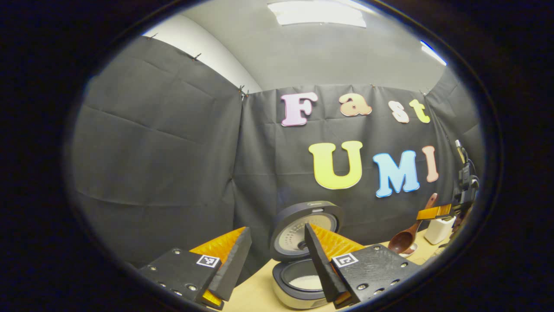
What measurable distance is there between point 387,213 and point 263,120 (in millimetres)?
1162

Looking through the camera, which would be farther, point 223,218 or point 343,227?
point 223,218

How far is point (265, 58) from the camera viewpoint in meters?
2.150

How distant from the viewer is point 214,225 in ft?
2.210

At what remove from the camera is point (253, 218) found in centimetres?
84.7

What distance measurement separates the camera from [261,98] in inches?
45.50

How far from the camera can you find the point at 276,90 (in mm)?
1155

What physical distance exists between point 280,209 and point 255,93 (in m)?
1.170

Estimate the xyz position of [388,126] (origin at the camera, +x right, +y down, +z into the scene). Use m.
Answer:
(0.793, -0.244, 0.728)

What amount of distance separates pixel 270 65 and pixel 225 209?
2.980 m

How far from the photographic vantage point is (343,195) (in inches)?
27.98

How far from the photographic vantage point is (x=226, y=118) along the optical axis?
98.3 cm

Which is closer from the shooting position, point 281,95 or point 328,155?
point 328,155

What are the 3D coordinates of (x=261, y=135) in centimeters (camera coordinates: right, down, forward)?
(-11.9, -18.0, 103.0)

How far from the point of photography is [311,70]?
6.987 feet

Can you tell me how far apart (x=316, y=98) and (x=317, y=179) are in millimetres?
718

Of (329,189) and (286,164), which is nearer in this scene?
(329,189)

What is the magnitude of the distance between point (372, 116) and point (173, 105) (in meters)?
1.286

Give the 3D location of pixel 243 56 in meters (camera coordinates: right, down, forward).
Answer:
(-0.756, -2.484, 2.218)

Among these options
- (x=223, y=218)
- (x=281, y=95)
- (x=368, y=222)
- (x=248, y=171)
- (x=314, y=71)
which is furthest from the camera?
(x=314, y=71)

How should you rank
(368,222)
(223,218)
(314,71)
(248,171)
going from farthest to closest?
(314,71)
(248,171)
(223,218)
(368,222)

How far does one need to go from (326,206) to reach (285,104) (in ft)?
3.191

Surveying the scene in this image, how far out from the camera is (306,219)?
0.338 m
